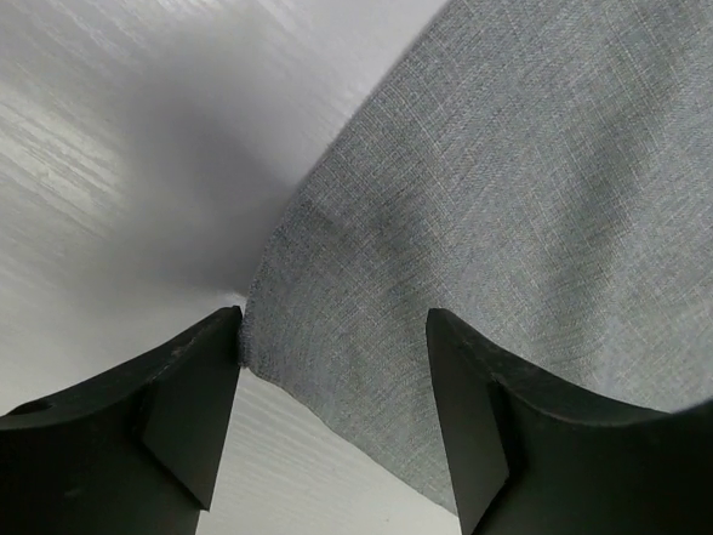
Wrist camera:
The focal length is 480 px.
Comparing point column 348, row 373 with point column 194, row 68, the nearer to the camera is point column 194, row 68.
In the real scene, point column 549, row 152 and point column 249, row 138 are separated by 11 centimeters, point to point.
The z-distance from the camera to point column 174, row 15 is 12 centimeters.
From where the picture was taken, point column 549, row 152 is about 17 centimeters away.
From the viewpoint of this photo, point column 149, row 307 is 15 centimeters away.
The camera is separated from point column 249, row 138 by 14 centimeters.
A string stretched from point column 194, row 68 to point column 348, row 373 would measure 12 centimeters.
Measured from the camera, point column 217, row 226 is 15 centimeters away.
